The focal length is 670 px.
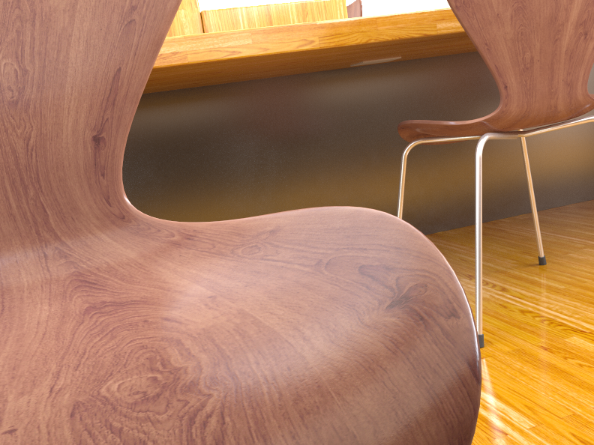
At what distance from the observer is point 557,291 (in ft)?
4.62

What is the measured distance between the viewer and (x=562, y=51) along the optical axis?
1172mm

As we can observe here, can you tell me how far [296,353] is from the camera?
0.70 feet

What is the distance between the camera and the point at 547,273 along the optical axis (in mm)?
1546

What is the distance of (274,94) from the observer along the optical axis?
1.95 m

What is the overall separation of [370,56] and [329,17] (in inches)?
24.9

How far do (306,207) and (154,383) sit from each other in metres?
1.80

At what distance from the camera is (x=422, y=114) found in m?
2.10

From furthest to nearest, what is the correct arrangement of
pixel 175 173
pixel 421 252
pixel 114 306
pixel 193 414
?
pixel 175 173 → pixel 114 306 → pixel 421 252 → pixel 193 414

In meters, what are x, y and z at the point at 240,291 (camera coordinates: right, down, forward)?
(-0.03, 0.03, 0.31)

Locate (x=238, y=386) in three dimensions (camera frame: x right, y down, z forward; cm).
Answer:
(-2, 5, 20)

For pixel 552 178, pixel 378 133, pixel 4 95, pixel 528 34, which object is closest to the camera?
pixel 4 95

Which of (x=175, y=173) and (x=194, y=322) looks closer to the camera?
(x=194, y=322)

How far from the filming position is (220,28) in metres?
2.11

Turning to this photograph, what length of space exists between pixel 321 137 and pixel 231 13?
50 centimetres

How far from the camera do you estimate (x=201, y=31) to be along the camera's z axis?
210cm

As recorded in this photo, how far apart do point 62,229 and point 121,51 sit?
113mm

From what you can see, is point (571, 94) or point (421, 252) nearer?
point (421, 252)

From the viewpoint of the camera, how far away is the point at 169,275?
0.37 meters

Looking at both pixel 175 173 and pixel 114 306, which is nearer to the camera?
pixel 114 306

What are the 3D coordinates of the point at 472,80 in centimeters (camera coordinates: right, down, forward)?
(57, -46, 214)

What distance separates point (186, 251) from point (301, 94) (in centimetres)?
164

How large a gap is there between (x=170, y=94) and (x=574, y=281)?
116cm
